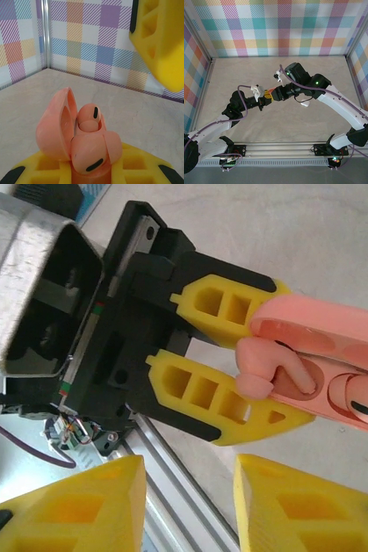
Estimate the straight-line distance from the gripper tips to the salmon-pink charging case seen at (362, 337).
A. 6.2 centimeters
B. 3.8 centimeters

A

